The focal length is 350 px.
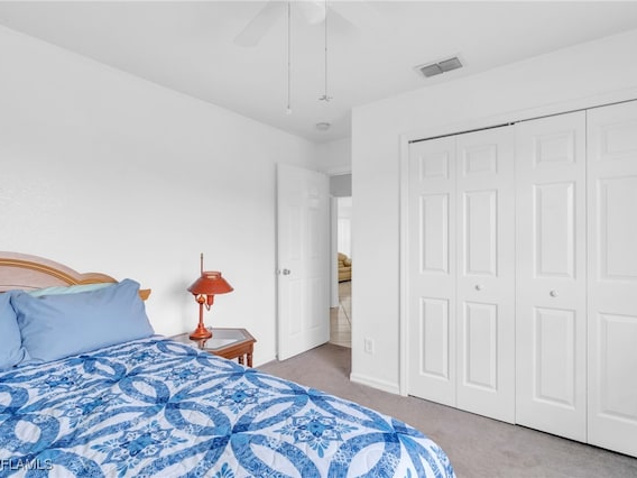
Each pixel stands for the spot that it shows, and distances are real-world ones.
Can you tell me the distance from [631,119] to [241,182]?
286 centimetres

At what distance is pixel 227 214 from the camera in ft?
10.3

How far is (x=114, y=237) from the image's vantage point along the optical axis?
242cm

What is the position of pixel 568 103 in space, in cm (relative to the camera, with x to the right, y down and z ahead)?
(153, -83, 205)

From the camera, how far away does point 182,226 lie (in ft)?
9.25

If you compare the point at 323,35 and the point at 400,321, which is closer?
the point at 323,35

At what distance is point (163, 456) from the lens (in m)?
0.97

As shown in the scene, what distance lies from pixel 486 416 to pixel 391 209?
165 cm

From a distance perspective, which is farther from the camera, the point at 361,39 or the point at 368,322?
the point at 368,322

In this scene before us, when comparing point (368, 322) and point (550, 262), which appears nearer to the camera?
point (550, 262)

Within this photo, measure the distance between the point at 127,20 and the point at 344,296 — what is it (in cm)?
630

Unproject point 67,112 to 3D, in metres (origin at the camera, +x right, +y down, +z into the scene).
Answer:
(-1.55, -0.78, 2.23)

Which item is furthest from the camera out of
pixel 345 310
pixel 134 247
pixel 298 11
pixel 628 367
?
pixel 345 310

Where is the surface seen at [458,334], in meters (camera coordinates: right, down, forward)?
(1.03, 0.70, 2.50)

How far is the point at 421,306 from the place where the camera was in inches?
106

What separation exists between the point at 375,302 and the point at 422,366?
24.3 inches

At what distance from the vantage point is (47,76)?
2.15 meters

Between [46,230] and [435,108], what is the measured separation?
2.71 metres

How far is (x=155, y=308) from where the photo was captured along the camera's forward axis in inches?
104

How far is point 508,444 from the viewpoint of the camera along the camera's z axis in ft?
6.69

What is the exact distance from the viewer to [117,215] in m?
2.44

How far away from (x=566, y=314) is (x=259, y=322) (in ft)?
8.31

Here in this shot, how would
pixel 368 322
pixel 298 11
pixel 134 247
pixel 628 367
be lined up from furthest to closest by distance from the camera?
1. pixel 368 322
2. pixel 134 247
3. pixel 628 367
4. pixel 298 11
